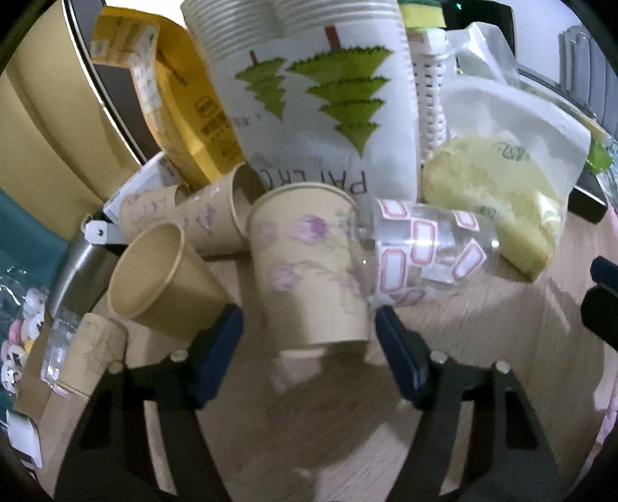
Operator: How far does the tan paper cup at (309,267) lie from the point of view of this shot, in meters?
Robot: 0.109
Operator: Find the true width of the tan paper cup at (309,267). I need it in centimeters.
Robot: 5.8
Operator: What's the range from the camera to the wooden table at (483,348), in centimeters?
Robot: 10.7
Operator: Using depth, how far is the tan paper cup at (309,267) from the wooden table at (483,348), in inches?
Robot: 4.7
